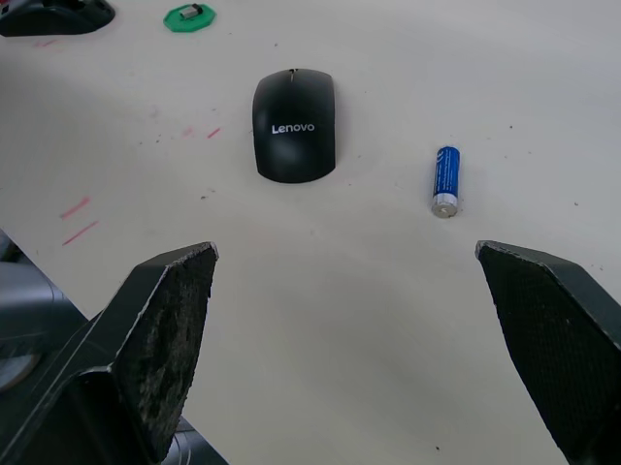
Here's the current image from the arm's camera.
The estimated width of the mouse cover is 5 centimetres.
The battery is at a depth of 22 centimetres.
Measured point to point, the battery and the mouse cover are 9 centimetres apart.
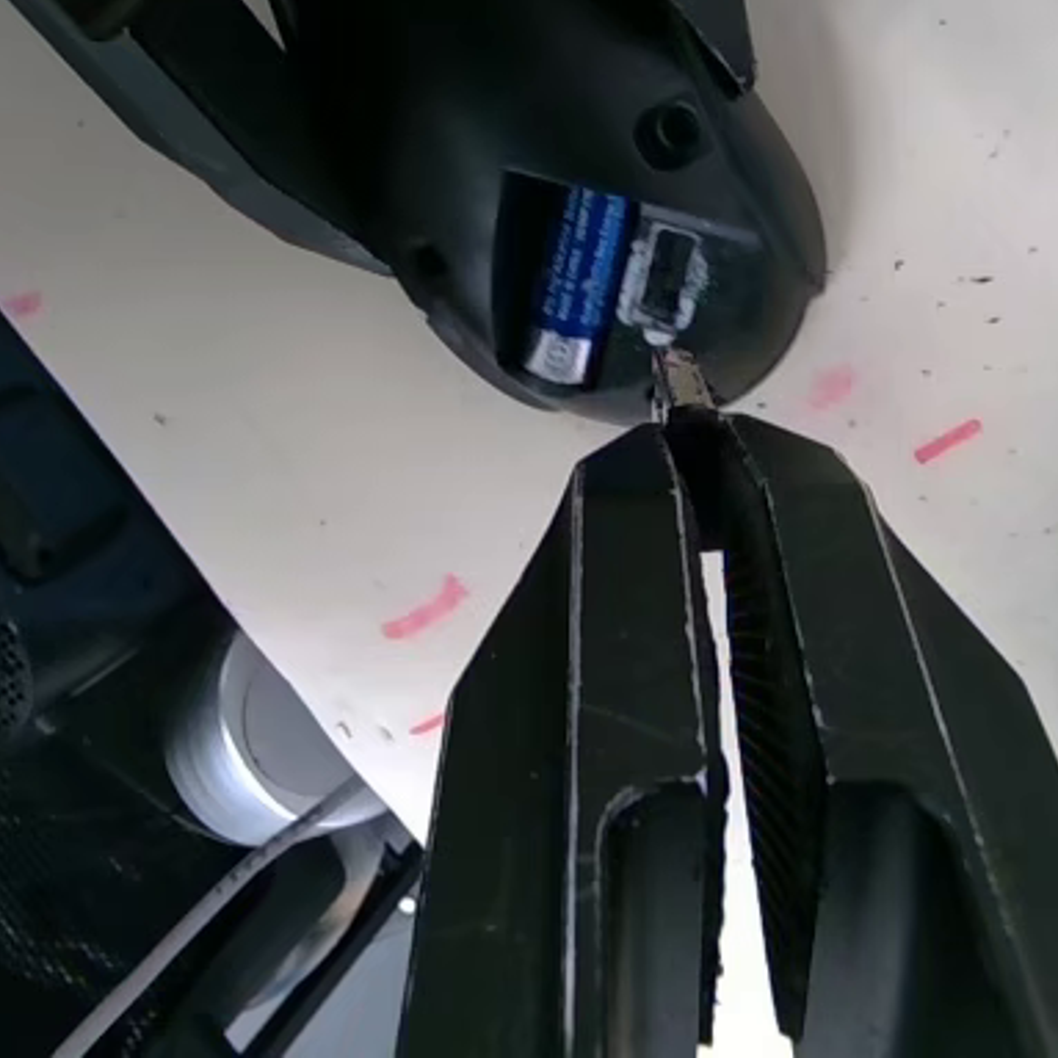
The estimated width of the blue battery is 1 centimetre.
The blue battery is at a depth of 15 centimetres.
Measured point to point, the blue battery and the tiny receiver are 4 centimetres apart.
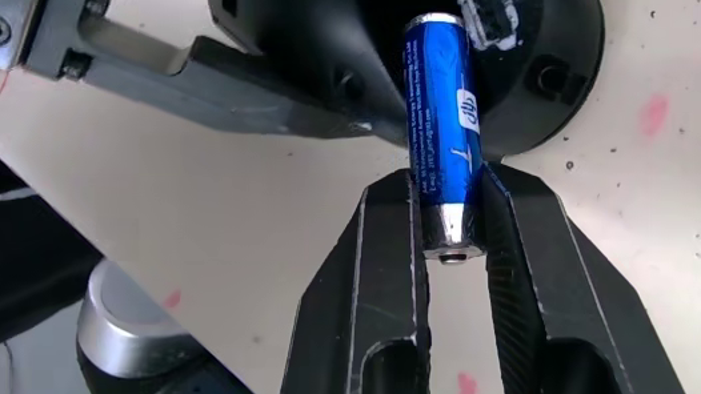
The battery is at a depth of 10 centimetres.
